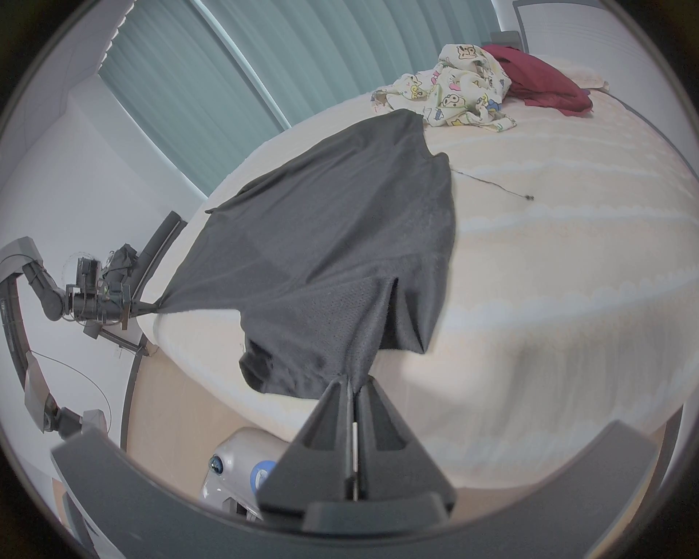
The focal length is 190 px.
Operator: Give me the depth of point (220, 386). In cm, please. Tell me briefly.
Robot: Estimated at 15.7 centimeters.
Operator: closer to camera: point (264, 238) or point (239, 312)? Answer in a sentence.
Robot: Point (239, 312) is the nearer one.
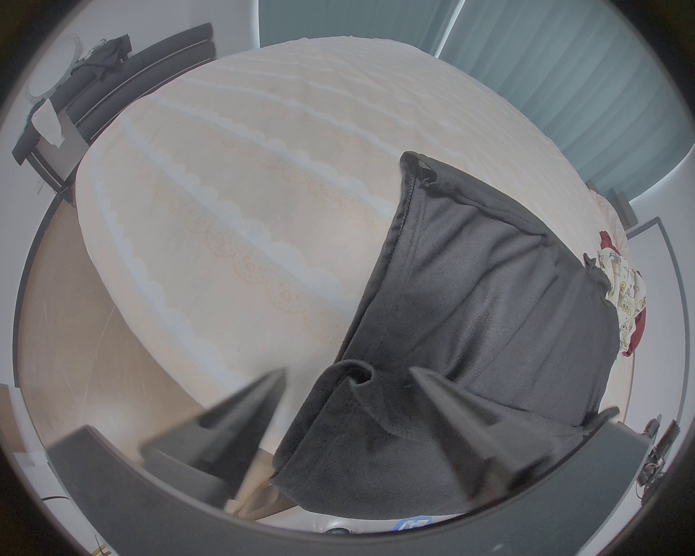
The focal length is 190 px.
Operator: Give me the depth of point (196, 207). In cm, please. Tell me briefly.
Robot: Estimated at 11.5 centimeters.
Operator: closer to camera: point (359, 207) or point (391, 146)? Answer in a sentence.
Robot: Point (359, 207) is the nearer one.
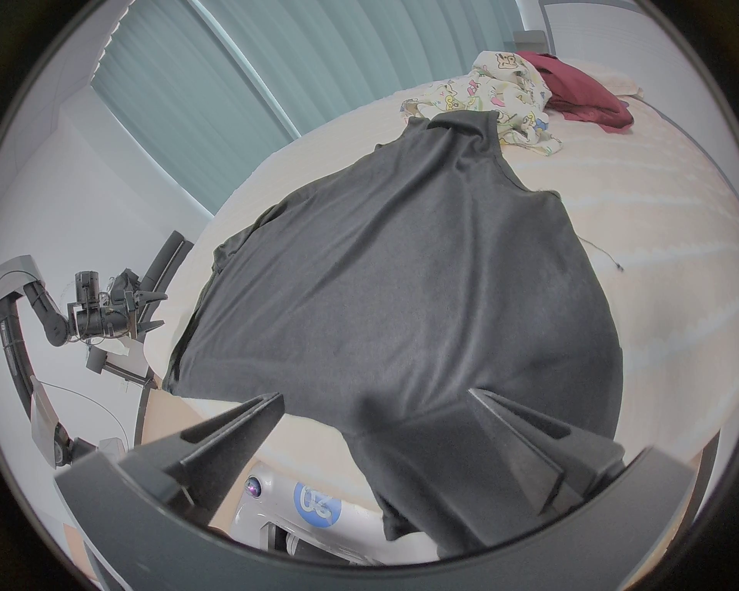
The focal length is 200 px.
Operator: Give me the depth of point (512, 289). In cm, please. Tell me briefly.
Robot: Estimated at 12.2 centimeters.
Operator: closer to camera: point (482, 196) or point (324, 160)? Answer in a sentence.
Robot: Point (482, 196) is the nearer one.
